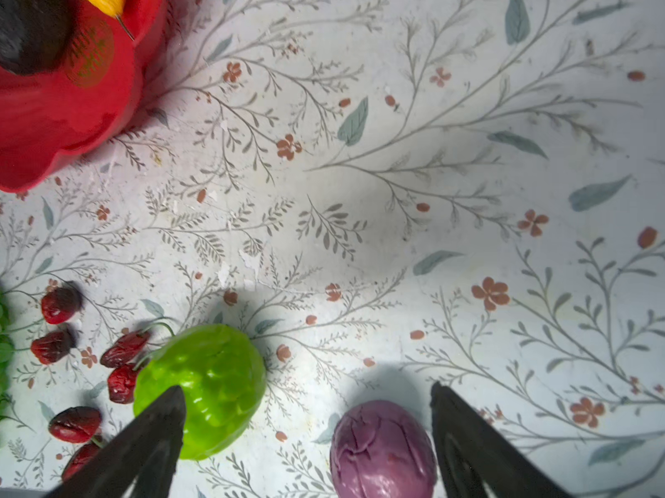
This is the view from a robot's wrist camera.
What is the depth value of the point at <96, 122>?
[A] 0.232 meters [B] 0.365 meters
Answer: A
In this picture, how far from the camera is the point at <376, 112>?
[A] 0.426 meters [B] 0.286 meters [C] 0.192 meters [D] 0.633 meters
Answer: C
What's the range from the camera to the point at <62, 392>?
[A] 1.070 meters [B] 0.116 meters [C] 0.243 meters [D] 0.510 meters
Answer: C
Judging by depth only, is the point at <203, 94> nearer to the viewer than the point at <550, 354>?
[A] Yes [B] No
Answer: B
